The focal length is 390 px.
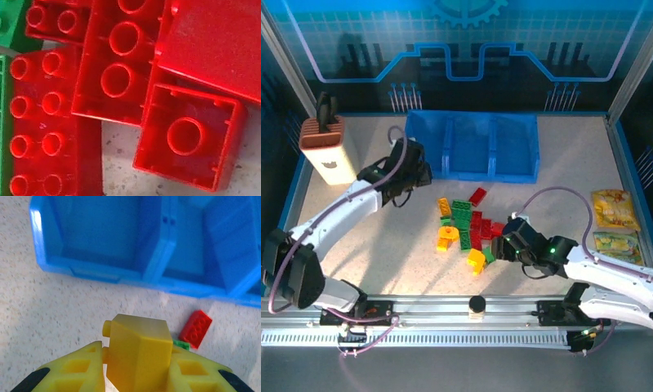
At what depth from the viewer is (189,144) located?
13.1 cm

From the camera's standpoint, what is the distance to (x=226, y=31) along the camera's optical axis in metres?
0.121

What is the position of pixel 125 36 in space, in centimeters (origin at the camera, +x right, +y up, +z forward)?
(-0.1, 2.3, 15.1)

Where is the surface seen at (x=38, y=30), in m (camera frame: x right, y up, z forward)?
(-0.038, 0.028, 0.173)

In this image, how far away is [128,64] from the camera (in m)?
0.151

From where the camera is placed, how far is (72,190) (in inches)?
5.98

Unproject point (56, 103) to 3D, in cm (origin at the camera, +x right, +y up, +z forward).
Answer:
(-2.9, -0.2, 15.9)

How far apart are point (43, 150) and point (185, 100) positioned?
0.192 ft

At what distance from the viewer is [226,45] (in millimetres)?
120

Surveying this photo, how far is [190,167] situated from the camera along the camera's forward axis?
5.08 inches

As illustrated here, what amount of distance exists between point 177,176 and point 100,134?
5.2 cm

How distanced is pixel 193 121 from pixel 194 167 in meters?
0.015

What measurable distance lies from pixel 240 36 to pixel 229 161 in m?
0.043

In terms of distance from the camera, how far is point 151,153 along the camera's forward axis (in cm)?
13.6

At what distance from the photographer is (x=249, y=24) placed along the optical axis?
0.387 ft

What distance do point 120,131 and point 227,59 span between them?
0.212 ft

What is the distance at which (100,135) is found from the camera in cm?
17.0
